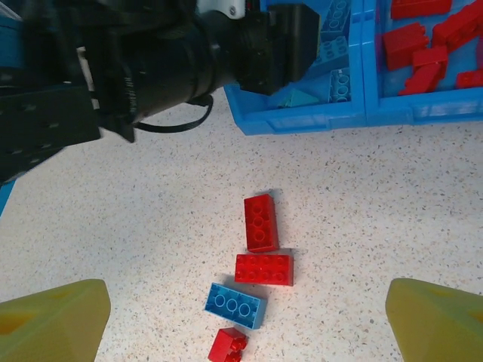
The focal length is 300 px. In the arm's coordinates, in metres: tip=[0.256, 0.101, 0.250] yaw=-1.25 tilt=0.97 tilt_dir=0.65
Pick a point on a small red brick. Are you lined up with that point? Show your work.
Small red brick: at (229, 347)
Spot straight below the gripper: (350, 311)
Offset right in the picture ≈ -0.119 m
Offset up in the picture ≈ -0.032 m
Picture right, in the arm's axes = (cos(yaw), sin(yaw)) = (cos(-1.25), sin(-1.25)) = (0.315, -0.949)
Picture up, in the arm's axes = (-sin(yaw), cos(yaw)) = (0.949, 0.315)
Move = offset right * picture right + offset up * picture up = -0.119 * (0.315, -0.949) + (-0.032) * (0.949, 0.315) = (-0.068, 0.103) m
New position = tip + move = (0.256, 0.101) + (-0.068, 0.103) = (0.188, 0.204) m
Distance to move = sqrt((-0.068)^2 + 0.103^2) = 0.123 m
Lined up (within 0.02 m)? 0.123 >= 0.02, so no
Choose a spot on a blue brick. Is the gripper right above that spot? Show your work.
Blue brick: at (235, 305)
Spot straight below the gripper: (350, 311)
Offset right in the picture ≈ -0.118 m
Offset up in the picture ≈ 0.009 m
Picture right, in the arm's axes = (cos(yaw), sin(yaw)) = (cos(-1.25), sin(-1.25)) = (0.315, -0.949)
Picture up, in the arm's axes = (-sin(yaw), cos(yaw)) = (0.949, 0.315)
Move = offset right * picture right + offset up * picture up = -0.118 * (0.315, -0.949) + 0.009 * (0.949, 0.315) = (-0.029, 0.115) m
New position = tip + move = (0.256, 0.101) + (-0.029, 0.115) = (0.227, 0.216) m
Distance to move = sqrt((-0.029)^2 + 0.115^2) = 0.119 m
Lined up (within 0.02 m)? 0.119 >= 0.02, so no
